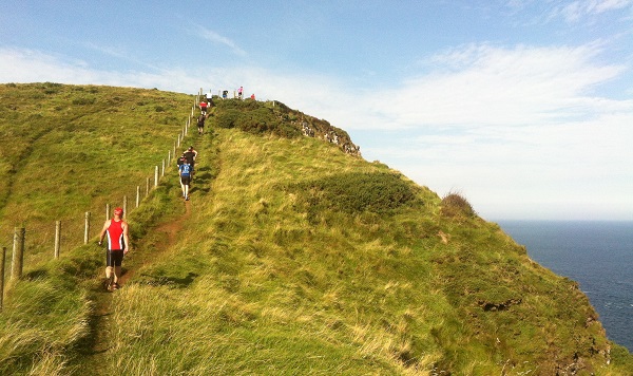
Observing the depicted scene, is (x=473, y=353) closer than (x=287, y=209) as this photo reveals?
Yes

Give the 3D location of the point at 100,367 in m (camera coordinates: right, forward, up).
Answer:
(-3.28, 5.53, -2.72)

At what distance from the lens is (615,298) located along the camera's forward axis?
229 feet

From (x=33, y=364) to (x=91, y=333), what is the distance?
1438 millimetres

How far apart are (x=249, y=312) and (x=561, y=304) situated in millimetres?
12584

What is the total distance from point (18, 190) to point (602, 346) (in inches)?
1157

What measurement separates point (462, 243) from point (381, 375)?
1170 centimetres

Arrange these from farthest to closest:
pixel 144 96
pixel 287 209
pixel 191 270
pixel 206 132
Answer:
1. pixel 144 96
2. pixel 206 132
3. pixel 287 209
4. pixel 191 270

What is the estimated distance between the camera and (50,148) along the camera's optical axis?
28.0 metres

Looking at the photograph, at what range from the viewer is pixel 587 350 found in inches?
493

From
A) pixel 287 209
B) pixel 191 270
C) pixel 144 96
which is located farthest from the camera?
pixel 144 96

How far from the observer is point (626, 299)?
68.8 meters

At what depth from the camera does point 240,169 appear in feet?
76.4

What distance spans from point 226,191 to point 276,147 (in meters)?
11.5

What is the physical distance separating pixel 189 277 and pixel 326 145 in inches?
960

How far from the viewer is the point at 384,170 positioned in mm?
27281

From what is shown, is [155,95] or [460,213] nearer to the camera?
[460,213]

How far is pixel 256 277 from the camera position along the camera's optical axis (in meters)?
11.7

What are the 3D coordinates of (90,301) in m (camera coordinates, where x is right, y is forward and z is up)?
(-4.71, 7.56, -2.36)

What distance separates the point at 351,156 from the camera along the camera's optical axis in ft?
107

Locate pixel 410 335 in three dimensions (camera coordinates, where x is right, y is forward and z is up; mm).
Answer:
(2897, 11141, -4515)

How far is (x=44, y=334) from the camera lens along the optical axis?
19.0ft

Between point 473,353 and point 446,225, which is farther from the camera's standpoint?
point 446,225
